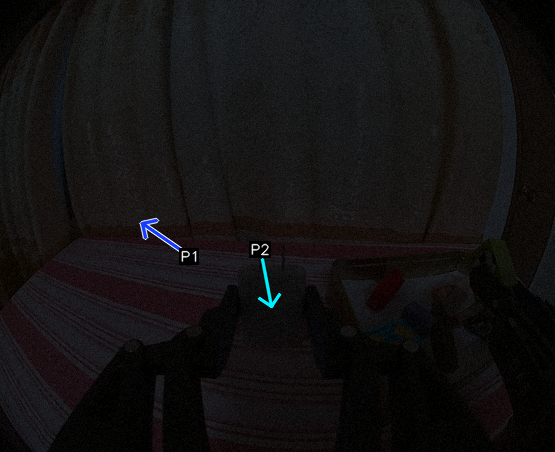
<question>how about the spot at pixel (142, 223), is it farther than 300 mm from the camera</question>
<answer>yes</answer>
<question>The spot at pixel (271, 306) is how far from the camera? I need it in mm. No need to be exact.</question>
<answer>112 mm</answer>
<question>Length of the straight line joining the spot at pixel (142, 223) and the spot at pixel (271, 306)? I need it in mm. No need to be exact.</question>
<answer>419 mm</answer>
